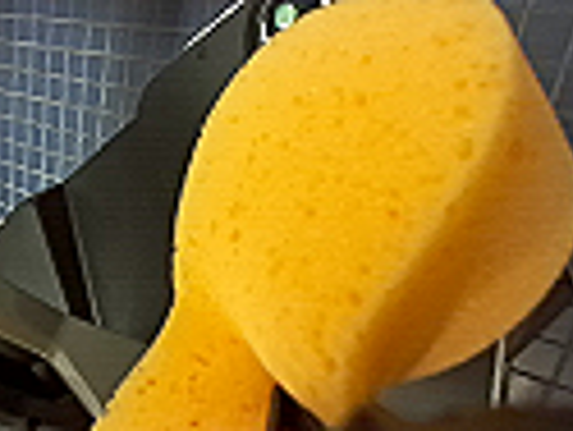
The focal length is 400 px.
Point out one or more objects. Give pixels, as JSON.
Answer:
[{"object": "sponge", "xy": [373, 208]}]

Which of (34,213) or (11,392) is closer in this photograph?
(11,392)

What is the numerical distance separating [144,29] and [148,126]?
0.403 metres

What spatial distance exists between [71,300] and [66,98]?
498 mm

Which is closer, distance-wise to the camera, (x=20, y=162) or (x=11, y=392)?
(x=11, y=392)

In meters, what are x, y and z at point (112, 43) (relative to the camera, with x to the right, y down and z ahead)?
(-0.311, -0.308, 0.686)

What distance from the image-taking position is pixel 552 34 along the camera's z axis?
46.3 cm

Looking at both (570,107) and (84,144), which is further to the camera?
(84,144)

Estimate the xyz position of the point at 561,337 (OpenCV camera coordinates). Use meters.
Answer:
(0.327, 0.146, 0.515)

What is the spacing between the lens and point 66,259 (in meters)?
0.446

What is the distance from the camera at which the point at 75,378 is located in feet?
0.787

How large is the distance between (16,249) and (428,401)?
472 millimetres

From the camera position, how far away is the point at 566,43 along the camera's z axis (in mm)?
461

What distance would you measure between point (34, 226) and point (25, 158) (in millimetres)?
488

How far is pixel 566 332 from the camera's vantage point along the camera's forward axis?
513mm

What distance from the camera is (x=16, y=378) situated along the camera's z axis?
0.776ft

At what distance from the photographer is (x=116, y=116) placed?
70.3 cm

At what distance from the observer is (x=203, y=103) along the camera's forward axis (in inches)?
12.44
